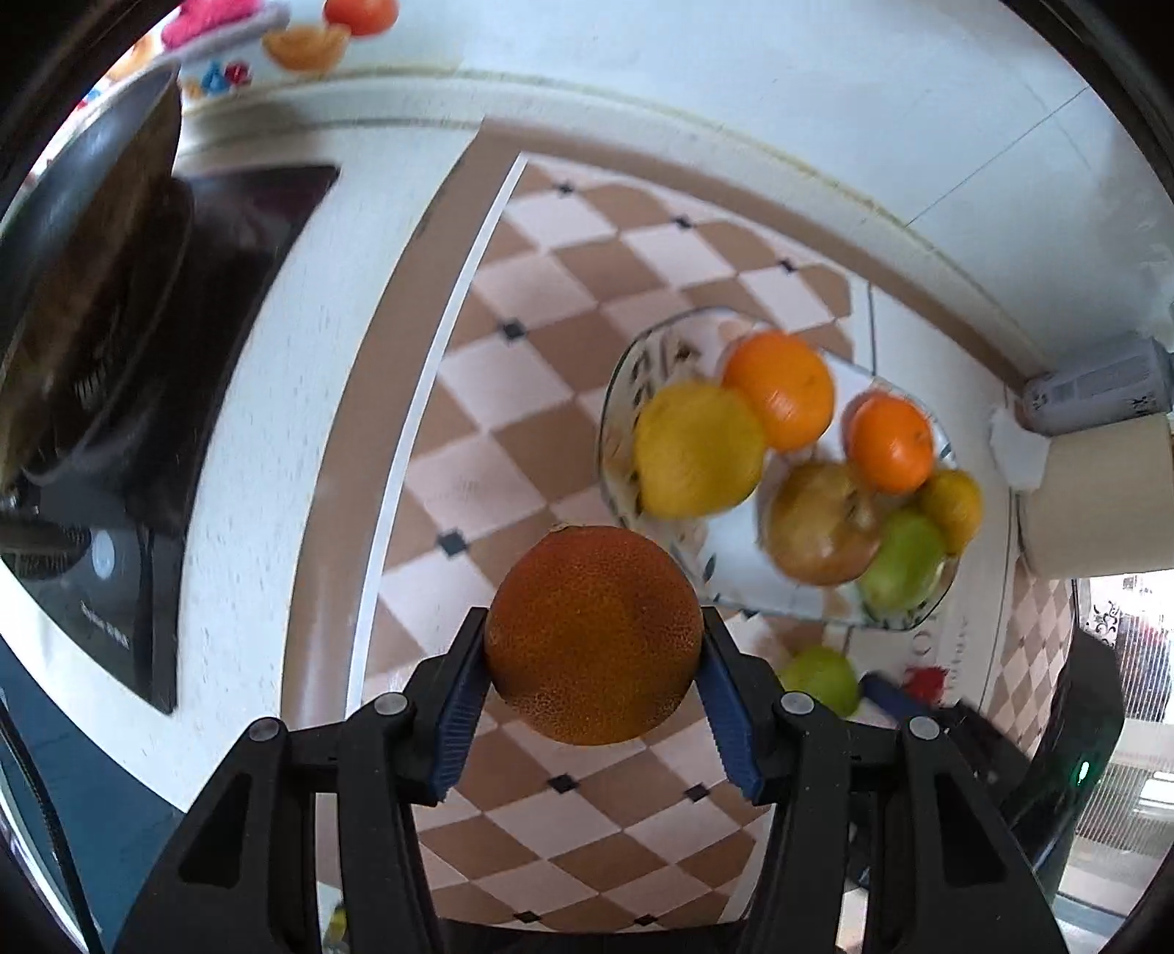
1. The arm nudges the lemon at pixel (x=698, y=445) directly toward the green apple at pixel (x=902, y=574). In which image direction does the lemon move, left or right?
Right.
2. If the camera wanted to lean toward the green apple, which way would it lean, right or left?
Right.
